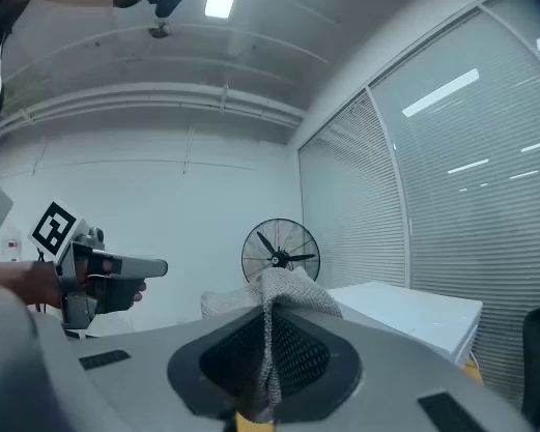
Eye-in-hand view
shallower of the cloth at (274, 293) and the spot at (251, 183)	cloth at (274, 293)
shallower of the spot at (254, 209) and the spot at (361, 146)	spot at (361, 146)
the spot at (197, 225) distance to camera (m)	1.55
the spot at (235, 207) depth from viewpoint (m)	1.73
